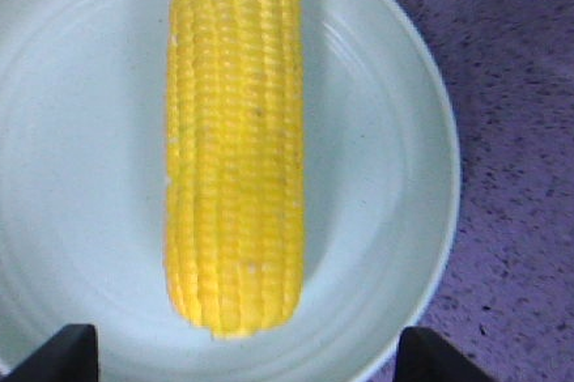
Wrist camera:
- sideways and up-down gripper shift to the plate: Left: 8 cm and up: 1 cm.
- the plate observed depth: 24 cm.
